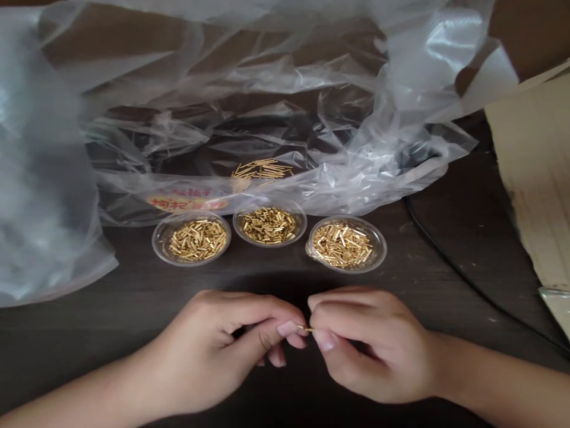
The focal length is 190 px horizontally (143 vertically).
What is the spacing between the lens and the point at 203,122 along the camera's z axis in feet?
0.74

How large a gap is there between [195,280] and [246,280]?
56 mm

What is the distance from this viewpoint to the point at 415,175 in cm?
18.5

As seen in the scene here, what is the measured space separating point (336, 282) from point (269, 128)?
0.27 metres

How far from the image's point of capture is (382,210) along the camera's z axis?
267mm

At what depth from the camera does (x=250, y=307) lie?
129mm

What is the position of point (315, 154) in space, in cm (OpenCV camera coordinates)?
(4.2, -11.1, 28.2)

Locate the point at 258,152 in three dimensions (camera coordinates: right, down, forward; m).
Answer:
(-0.039, -0.115, 0.268)

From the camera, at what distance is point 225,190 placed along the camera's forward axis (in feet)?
0.77

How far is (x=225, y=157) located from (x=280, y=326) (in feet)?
0.85

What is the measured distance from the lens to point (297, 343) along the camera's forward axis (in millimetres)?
151

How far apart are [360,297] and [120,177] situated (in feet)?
0.89

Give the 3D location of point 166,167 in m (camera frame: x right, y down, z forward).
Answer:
(-0.171, -0.089, 0.257)

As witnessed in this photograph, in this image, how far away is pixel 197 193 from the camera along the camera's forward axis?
21.9 centimetres

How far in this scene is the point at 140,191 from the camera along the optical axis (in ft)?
0.63

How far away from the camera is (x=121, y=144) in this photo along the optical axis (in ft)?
0.64
